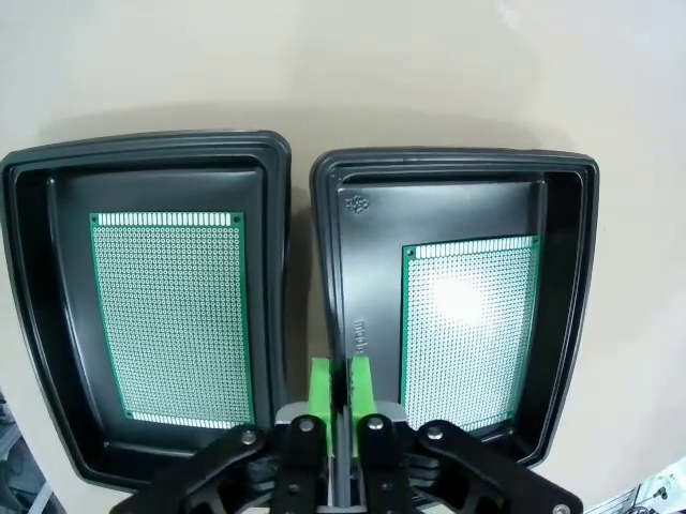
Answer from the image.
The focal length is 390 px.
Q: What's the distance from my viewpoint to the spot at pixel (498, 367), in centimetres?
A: 19.3cm or so.
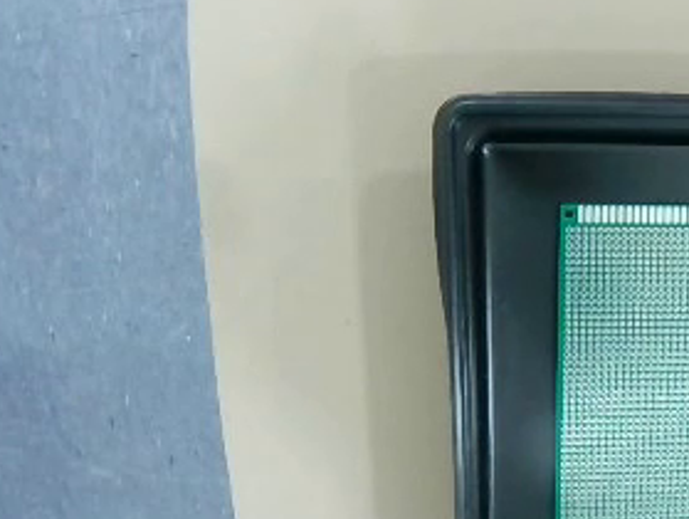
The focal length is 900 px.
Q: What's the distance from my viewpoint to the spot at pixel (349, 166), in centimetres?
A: 27.8cm or so.
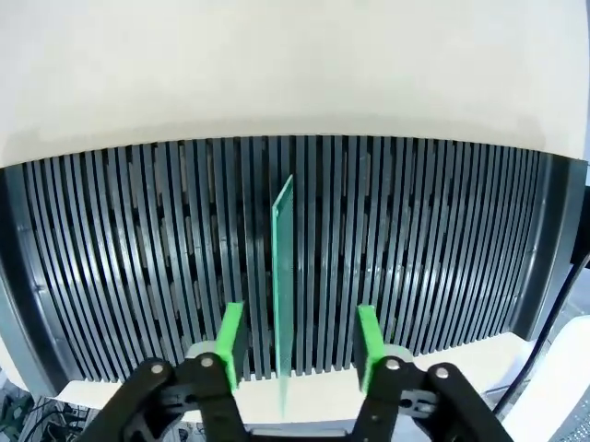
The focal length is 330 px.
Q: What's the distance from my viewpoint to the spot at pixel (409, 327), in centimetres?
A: 25.3cm or so.
